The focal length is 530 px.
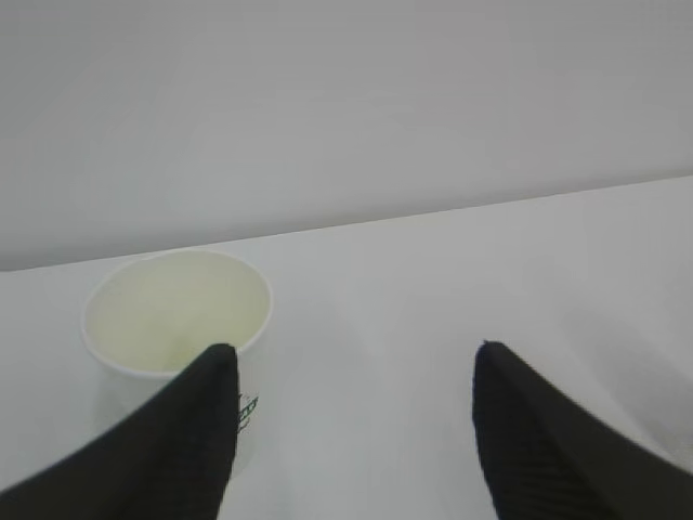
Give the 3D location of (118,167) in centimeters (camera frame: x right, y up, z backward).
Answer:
(-18.7, 6.1, -43.9)

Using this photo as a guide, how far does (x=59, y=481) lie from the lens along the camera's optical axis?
69 millimetres

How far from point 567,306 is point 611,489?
0.402 meters

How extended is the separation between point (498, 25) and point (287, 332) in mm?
312

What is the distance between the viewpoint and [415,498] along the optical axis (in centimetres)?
30.0

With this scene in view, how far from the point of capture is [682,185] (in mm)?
617

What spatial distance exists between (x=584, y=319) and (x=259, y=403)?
26.3 cm

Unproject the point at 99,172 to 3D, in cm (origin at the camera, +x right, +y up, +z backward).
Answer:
(-20.2, 5.6, -43.7)

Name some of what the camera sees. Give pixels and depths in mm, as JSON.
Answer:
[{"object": "cup", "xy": [174, 314], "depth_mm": 304}]

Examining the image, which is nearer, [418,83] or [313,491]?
[313,491]

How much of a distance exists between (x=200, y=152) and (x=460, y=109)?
9.47 inches

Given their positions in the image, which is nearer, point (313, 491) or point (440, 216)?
point (313, 491)

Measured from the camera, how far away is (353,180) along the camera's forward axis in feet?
1.694

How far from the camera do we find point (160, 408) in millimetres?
87

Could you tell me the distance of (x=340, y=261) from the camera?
0.476 metres

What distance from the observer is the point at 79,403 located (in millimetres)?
343

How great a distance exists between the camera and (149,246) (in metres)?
0.495
